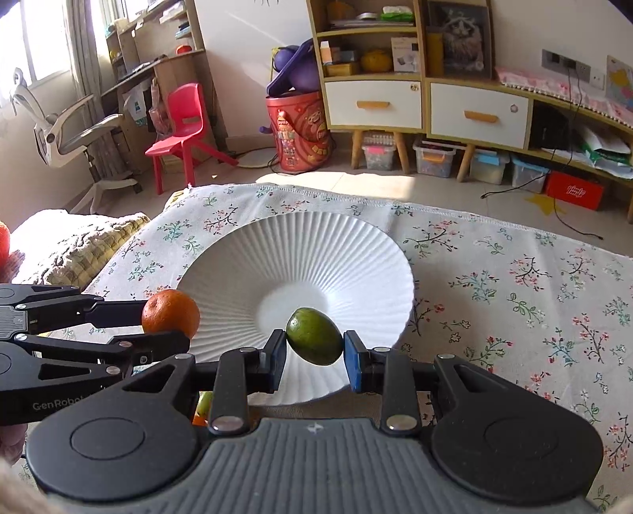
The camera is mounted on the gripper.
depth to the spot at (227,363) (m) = 0.085
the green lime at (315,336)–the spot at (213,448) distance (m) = 0.089
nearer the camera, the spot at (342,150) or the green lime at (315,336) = green lime at (315,336)
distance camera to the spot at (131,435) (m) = 0.045
